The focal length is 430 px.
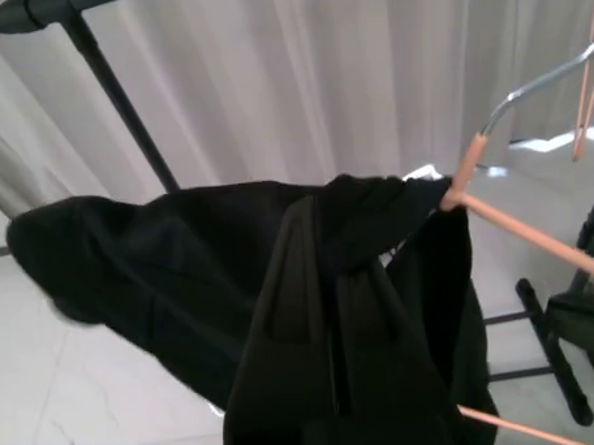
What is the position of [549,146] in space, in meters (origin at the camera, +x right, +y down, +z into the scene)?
(0.945, -0.286, 1.612)

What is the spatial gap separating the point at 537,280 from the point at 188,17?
4.182 ft

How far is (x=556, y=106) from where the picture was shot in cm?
147.9

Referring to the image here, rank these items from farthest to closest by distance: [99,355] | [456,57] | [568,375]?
1. [99,355]
2. [456,57]
3. [568,375]

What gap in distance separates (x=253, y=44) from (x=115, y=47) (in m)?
0.390

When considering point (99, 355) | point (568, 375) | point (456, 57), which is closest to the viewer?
point (568, 375)

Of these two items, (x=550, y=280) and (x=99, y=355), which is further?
(x=99, y=355)

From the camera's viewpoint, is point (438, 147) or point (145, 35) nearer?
point (145, 35)

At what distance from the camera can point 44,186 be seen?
1.542 m

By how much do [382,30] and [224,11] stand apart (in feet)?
1.466

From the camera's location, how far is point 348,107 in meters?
1.405

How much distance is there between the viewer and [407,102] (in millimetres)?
1406

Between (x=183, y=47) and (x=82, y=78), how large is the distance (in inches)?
12.86

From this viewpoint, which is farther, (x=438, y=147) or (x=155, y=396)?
(x=438, y=147)

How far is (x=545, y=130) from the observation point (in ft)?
5.168

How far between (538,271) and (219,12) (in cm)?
121.3

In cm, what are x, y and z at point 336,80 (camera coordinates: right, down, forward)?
(12.4, -44.4, 132.3)

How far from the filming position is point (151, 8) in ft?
3.639

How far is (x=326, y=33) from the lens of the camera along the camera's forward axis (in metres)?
1.207

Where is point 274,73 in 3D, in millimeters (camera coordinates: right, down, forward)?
(-70, -456, 1289)

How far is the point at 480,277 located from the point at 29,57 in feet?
4.859

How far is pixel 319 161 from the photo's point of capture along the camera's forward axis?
157.7 cm

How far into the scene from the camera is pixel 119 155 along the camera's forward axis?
1478 mm
